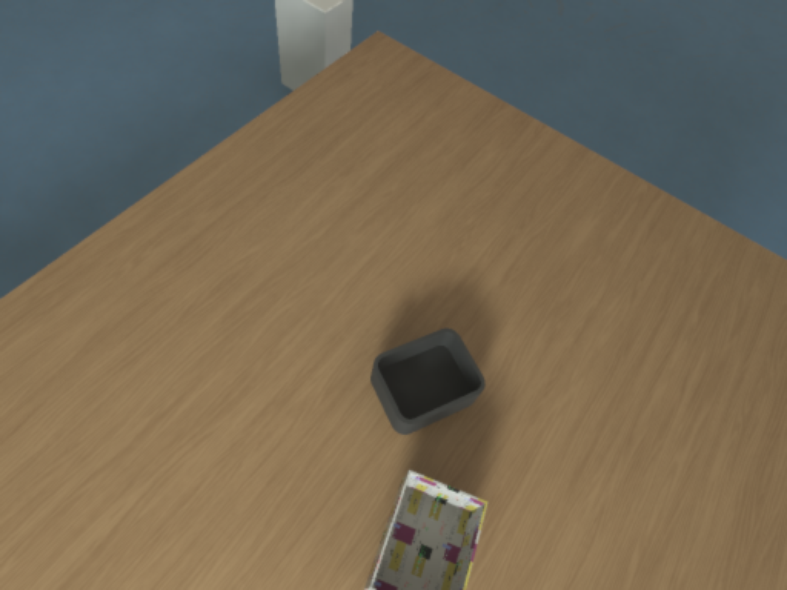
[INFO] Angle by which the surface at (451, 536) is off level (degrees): 0
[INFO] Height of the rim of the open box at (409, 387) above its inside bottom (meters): 0.042
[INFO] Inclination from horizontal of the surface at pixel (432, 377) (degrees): 0
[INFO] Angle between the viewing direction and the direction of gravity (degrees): 31
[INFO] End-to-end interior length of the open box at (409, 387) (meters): 0.111
